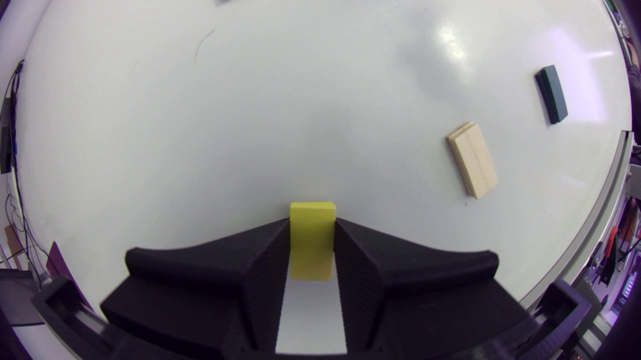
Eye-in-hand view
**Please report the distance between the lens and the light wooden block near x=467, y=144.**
100 millimetres.

